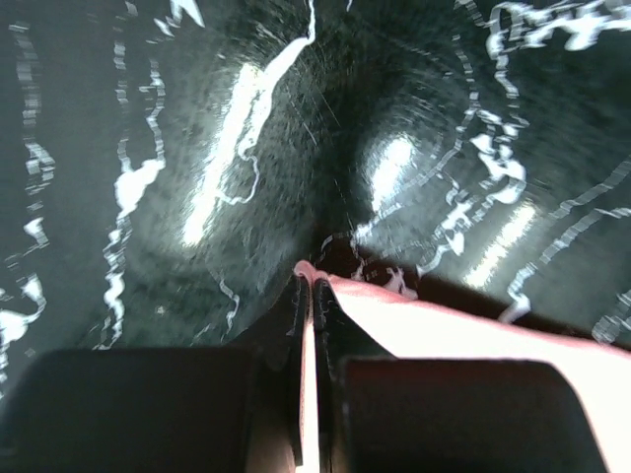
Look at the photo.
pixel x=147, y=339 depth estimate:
7.6 inches.
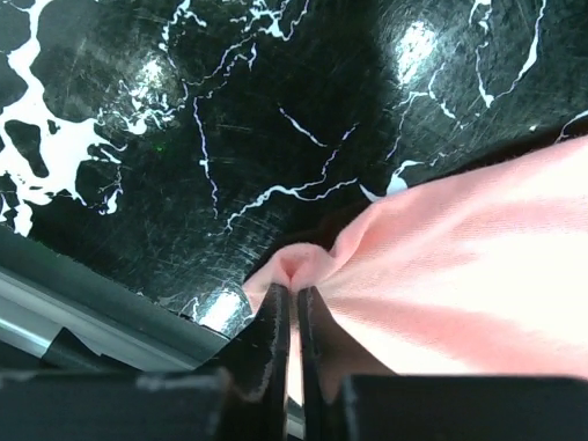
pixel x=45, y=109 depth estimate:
5.0 inches.
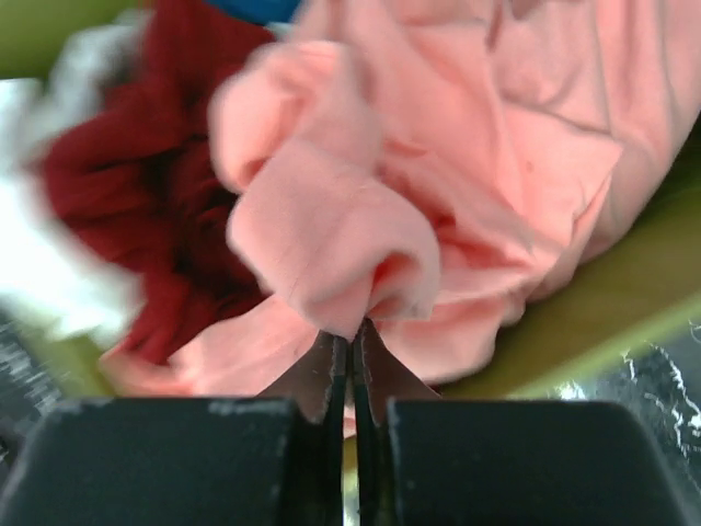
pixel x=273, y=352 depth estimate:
6.9 inches.
